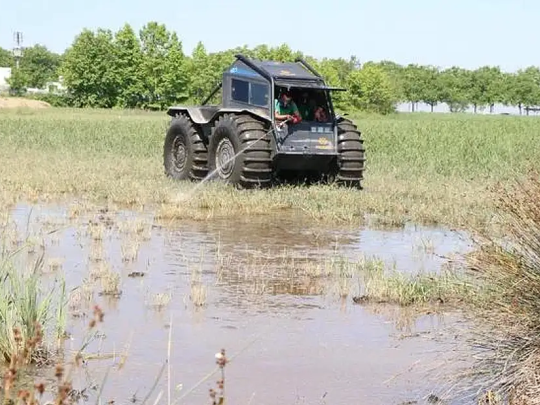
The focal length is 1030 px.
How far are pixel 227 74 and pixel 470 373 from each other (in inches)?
522

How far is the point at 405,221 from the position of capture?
1405 cm

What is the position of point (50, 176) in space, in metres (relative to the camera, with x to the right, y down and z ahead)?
(-3.92, -0.46, 18.55)

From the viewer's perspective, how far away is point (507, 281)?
219 inches

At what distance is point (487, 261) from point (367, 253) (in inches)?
222

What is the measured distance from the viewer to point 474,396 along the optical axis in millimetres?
5748

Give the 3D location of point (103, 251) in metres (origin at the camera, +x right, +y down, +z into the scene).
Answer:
(-1.72, 0.51, 10.72)

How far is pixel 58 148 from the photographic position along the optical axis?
92.3 ft

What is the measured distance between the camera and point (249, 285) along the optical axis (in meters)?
9.15

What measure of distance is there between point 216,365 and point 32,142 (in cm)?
2451

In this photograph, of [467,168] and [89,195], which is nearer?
[89,195]

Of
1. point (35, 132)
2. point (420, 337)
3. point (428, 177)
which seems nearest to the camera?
point (420, 337)

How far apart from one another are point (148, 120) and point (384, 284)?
3711cm

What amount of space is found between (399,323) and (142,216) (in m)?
6.74

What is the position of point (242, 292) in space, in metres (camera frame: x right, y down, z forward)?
(-0.24, 0.77, 8.81)

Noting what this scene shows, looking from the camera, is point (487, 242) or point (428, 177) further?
point (428, 177)

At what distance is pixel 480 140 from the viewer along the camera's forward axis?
2844cm

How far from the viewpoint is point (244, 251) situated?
36.8 ft

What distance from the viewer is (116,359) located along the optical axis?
21.2 feet

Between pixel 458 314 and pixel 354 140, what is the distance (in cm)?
1113

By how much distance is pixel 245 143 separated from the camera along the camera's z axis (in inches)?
655

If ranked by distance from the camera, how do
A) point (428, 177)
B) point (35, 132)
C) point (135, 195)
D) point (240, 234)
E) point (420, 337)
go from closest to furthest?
point (420, 337) < point (240, 234) < point (135, 195) < point (428, 177) < point (35, 132)

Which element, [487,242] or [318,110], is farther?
[318,110]
